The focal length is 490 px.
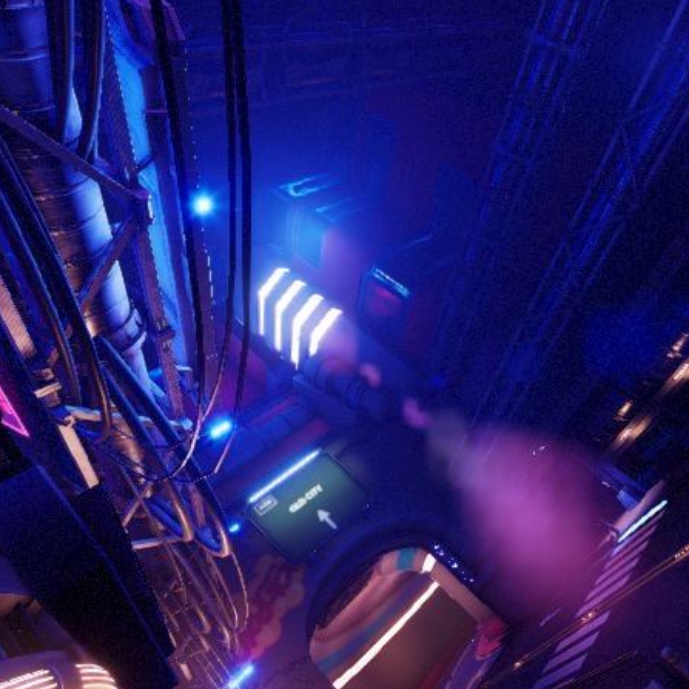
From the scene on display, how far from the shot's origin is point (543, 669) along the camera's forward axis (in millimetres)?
19188

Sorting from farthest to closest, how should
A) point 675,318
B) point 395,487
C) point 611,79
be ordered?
point 611,79, point 395,487, point 675,318

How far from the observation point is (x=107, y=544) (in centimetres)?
269

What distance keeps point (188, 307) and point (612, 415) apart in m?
24.8

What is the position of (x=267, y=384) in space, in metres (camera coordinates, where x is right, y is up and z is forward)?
(-7.78, -4.42, 52.15)

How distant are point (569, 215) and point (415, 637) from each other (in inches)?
2229

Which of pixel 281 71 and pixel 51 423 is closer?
pixel 51 423

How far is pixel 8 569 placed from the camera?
12.2 m

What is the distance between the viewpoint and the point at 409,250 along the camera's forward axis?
43233 millimetres

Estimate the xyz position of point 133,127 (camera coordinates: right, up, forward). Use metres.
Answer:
(-2.99, 3.08, 7.79)

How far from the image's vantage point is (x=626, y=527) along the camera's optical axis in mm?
23805

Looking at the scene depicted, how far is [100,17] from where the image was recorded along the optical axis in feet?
15.6

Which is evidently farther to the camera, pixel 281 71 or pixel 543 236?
pixel 543 236

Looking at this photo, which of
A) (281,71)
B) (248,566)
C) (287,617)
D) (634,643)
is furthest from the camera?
(248,566)

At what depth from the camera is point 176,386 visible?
991 cm

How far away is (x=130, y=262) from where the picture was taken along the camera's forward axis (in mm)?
63701

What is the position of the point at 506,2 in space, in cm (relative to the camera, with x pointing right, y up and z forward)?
(1511, 3106, 4726)

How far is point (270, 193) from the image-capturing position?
48.4 m

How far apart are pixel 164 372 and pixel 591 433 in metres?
25.7

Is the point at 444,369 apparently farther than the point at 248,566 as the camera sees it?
Yes

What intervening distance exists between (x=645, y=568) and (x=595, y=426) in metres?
11.1

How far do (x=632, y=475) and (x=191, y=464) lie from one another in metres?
27.2

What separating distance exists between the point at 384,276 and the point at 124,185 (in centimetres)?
3484
